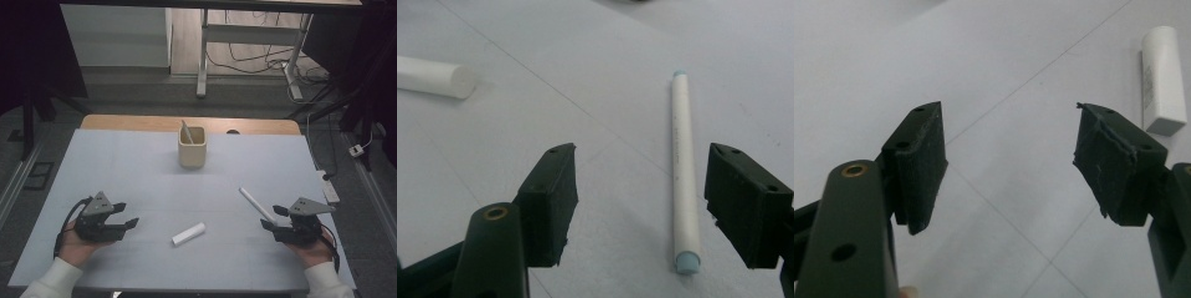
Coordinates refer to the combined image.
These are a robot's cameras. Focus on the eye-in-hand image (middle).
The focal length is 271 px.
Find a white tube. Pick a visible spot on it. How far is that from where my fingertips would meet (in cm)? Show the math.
Where the fingertips would meet: pixel (638, 164), depth ≈ 11.2 cm
White tube: pixel (413, 73), depth ≈ 19.5 cm
Ahead = object depth - fingertip depth = 19.5 - 11.2 = 8.3 cm
Right of the fingertips ≈ -15.7 cm
Down from the fingertips ≈ -6.1 cm
Total distance = √(ahead² + right² + down²) = √(8.3² + (-15.7)² + (-6.1)²) = 18.8 cm
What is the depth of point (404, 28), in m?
0.271
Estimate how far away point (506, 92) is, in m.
0.212
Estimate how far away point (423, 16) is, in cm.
28.5
